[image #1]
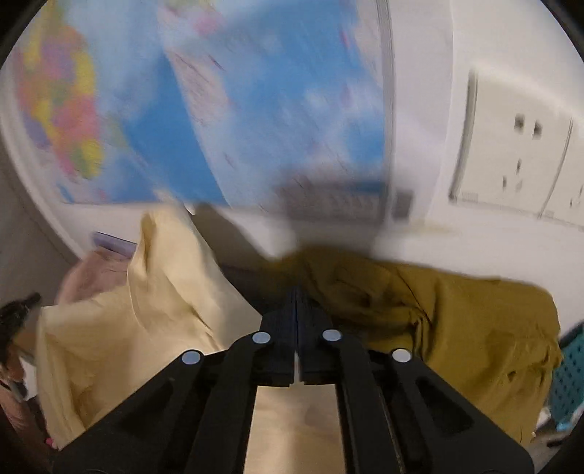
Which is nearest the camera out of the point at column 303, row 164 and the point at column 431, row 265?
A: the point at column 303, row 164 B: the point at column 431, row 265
A
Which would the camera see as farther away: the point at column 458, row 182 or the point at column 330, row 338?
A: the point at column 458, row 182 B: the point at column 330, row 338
A
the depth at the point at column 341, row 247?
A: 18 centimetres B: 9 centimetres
A
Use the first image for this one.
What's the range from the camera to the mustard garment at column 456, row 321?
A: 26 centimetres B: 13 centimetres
B
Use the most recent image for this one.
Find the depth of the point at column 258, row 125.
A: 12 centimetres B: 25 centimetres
A
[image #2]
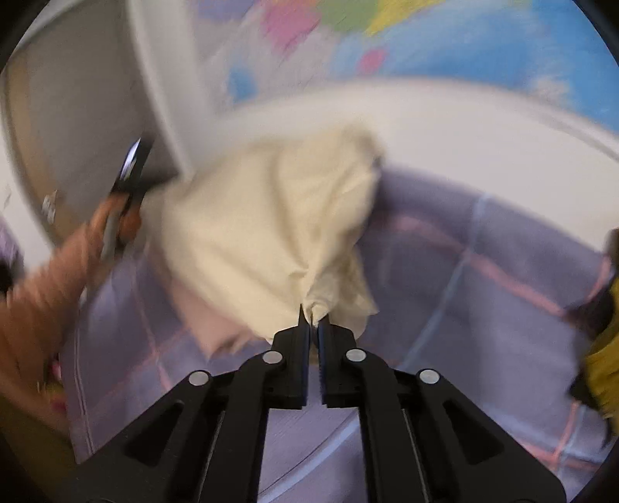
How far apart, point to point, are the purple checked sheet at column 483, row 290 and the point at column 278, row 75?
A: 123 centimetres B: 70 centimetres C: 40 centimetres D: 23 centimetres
C
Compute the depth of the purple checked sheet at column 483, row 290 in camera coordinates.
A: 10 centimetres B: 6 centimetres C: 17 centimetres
C
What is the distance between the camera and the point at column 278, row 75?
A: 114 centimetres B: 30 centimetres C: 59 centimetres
B
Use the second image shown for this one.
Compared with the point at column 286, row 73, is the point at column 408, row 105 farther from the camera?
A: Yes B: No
B
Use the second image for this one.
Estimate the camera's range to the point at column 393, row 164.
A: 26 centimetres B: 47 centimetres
A
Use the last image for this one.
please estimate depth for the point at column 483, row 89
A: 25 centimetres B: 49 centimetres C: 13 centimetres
C
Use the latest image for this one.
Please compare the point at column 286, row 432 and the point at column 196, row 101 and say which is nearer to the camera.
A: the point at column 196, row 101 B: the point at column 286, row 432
B
